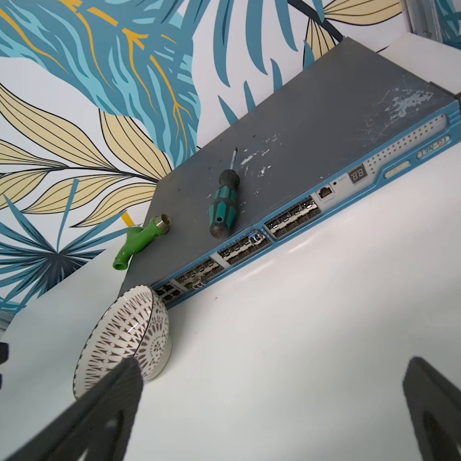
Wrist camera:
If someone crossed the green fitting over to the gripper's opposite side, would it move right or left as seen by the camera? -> Right.
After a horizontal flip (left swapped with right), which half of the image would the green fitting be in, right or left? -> Right.
